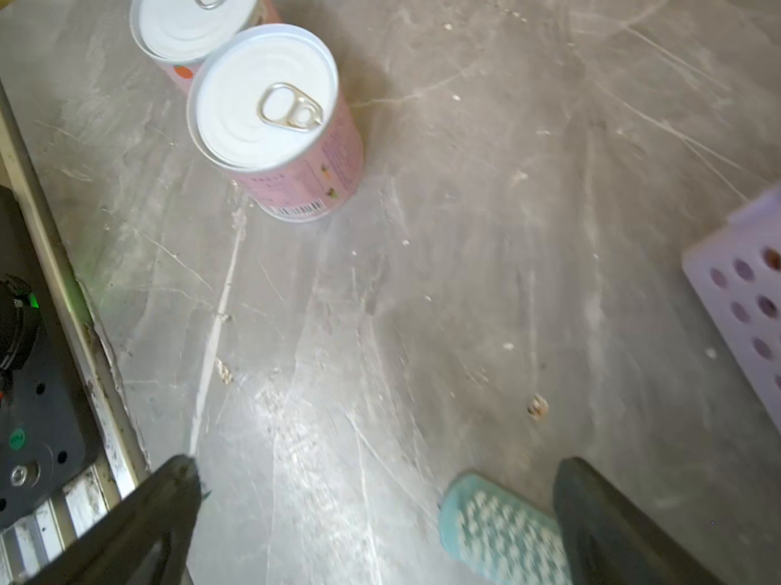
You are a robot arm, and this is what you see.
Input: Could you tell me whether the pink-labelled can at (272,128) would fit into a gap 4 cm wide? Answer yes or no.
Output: No.
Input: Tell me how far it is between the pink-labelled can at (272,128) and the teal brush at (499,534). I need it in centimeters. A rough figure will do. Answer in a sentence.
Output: Measured point to point, the pink-labelled can at (272,128) and the teal brush at (499,534) are 20 cm apart.
